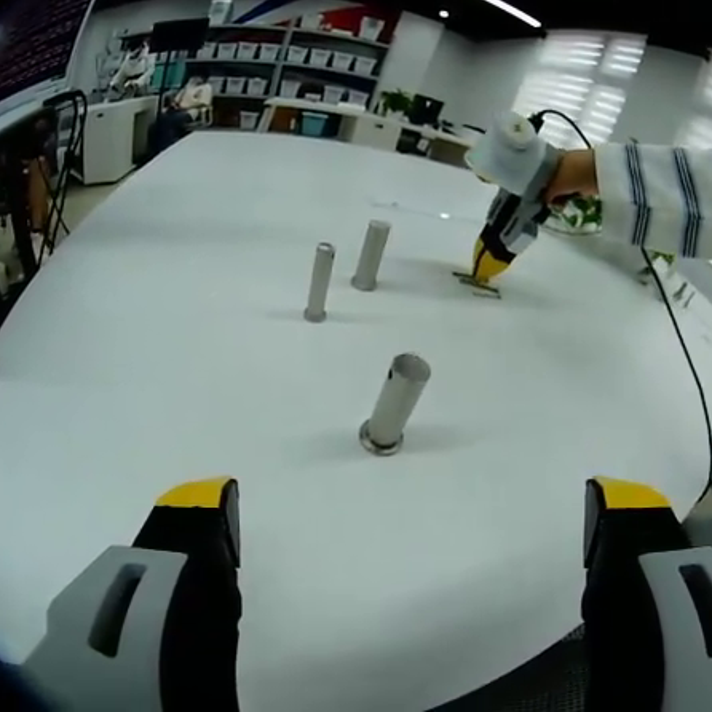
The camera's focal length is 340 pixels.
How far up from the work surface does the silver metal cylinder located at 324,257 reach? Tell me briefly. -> The silver metal cylinder located at 324,257 stands 0.062 m high.
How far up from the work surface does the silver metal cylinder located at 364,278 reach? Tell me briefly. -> The silver metal cylinder located at 364,278 stands 0.065 m high.
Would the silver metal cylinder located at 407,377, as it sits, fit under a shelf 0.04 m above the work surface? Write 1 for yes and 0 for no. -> 0
